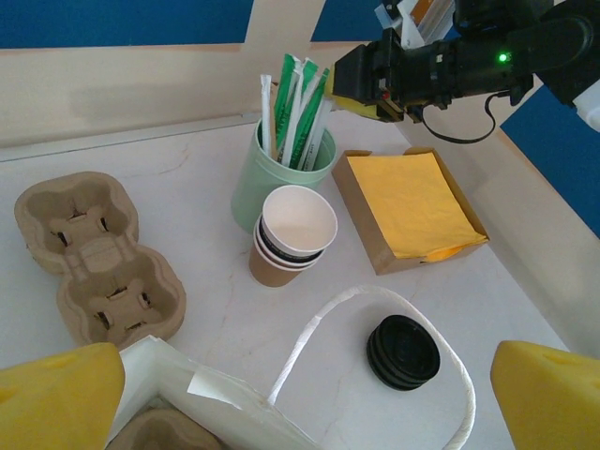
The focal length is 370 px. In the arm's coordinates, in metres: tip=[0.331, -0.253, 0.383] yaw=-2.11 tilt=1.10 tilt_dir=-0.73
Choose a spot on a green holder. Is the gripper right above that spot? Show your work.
Green holder: at (281, 183)
Where the gripper would land: below the image
Error right in the image ≈ 0.053 m
Error up in the image ≈ 0.265 m
Image right, in the arm's axes = (cos(yaw), sin(yaw)) = (cos(-2.11), sin(-2.11)) = (-0.513, -0.858)
Image up, in the arm's axes = (-sin(yaw), cos(yaw)) = (0.858, -0.513)
Move = error right · image right + error up · image up = 0.053 · (-0.513, -0.858) + 0.265 · (0.858, -0.513) = (0.200, -0.181) m
New position = tip + move = (0.331, -0.253) + (0.200, -0.181) = (0.531, -0.434) m
Length of the move = √(0.200² + (-0.181)²) = 0.270 m
Lined up (within 0.02 m)? 0.270 ≥ 0.02, so no
